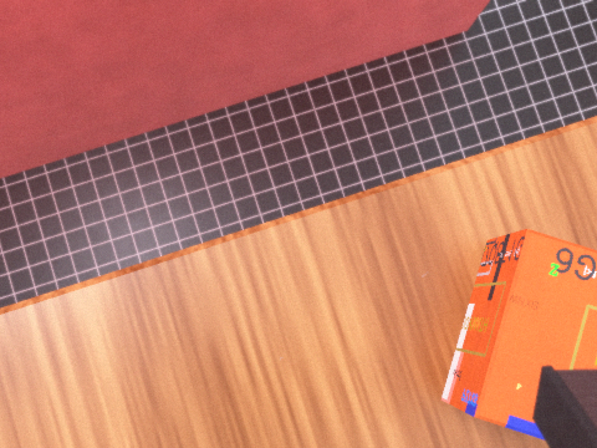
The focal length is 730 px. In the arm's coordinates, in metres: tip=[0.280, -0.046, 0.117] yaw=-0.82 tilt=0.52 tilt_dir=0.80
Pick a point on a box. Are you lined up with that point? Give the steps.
Box: at (547, 324)
Going straight down, the gripper lands at: (249, 353)
Gap right in the image: about 0.071 m
Gap up in the image: about 0.007 m
Image right, in the arm's axes = (cos(yaw), sin(yaw)) = (cos(-0.82), sin(-0.82)) = (0.682, -0.731)
Image up, in the arm's axes = (-sin(yaw), cos(yaw)) = (0.731, 0.682)
Move = gap right * image right + gap up * image up = 0.071 * (0.682, -0.731) + 0.007 * (0.731, 0.682) = (0.054, -0.047) m
Target = tip + move = (0.280, -0.046) + (0.054, -0.047) = (0.334, -0.093) m
Distance to move = sqrt(0.054^2 + (-0.047)^2) = 0.072 m
Lined up (within 0.02 m)? 0.072 >= 0.02, so no
